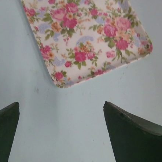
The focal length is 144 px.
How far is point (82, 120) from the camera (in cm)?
28.0
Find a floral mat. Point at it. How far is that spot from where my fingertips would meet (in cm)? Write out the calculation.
Where the fingertips would meet: at (61, 106), depth ≈ 14.9 cm
Floral mat: at (91, 36), depth ≈ 30.5 cm
Ahead = object depth - fingertip depth = 30.5 - 14.9 = 15.6 cm
Right of the fingertips ≈ 6.2 cm
Down from the fingertips ≈ -12.9 cm
Distance = √(ahead² + right² + down²) = √(15.6² + 6.2² + (-12.9)²) = 21.2 cm
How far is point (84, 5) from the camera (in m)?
0.32
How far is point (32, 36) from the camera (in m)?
0.31
